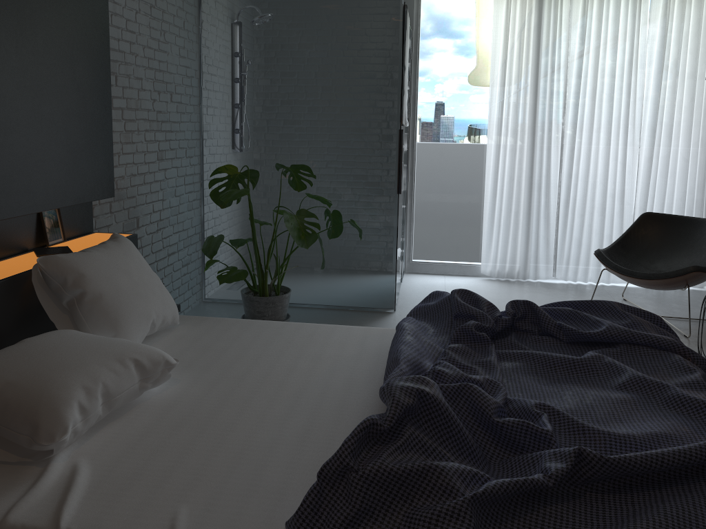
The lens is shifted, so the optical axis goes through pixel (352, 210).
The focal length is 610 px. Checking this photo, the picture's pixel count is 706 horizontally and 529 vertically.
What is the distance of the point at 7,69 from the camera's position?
2072mm

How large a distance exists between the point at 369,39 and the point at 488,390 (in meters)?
2.85

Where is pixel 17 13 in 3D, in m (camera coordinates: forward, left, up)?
(2.11, 1.16, 0.68)

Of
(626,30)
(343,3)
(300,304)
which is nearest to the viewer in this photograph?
(343,3)

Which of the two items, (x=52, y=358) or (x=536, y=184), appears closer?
(x=52, y=358)

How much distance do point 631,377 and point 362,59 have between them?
9.35 feet

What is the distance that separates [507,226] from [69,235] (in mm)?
3578

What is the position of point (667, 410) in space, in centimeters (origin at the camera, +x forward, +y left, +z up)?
(163, -84, -54)

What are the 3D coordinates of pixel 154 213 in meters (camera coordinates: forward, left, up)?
(3.62, 1.18, -0.02)

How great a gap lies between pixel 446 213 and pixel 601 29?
6.38 feet

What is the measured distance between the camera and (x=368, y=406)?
184 centimetres

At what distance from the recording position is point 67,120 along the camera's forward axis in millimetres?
2419

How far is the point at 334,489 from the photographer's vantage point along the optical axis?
1257 mm

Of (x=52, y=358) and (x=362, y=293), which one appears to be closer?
(x=52, y=358)

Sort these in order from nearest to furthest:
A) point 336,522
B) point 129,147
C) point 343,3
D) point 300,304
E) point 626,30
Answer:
point 336,522 < point 129,147 < point 343,3 < point 300,304 < point 626,30

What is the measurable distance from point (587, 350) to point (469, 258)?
3.37 meters

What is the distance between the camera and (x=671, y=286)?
12.9 ft

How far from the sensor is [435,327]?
2242mm

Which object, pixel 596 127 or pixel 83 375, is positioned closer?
pixel 83 375

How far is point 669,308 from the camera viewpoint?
4475mm

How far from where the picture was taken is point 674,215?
176 inches

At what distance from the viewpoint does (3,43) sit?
6.72 ft

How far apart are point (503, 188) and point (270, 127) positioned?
6.93ft
